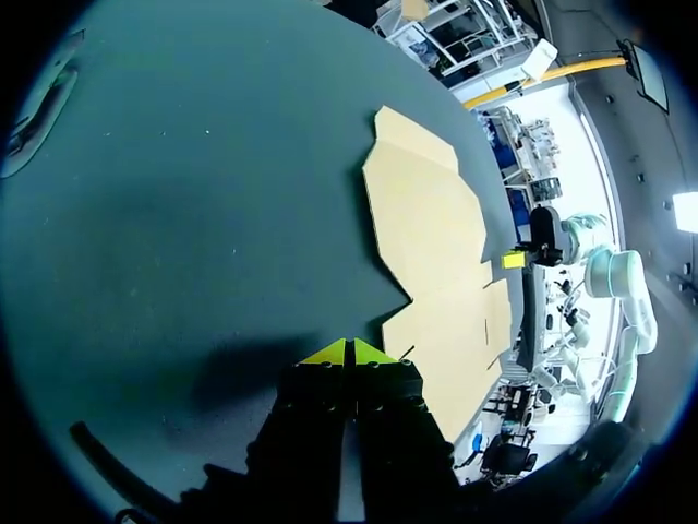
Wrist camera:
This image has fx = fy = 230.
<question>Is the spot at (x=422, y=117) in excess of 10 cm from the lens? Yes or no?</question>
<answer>Yes</answer>
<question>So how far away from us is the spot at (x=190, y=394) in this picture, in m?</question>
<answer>Looks like 0.071 m.</answer>
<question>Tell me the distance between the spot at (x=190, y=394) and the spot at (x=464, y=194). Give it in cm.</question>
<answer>That's roughly 35.9 cm.</answer>
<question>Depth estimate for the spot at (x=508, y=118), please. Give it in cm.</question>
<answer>The depth is 297.5 cm.</answer>
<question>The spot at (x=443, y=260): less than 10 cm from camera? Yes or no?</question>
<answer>No</answer>
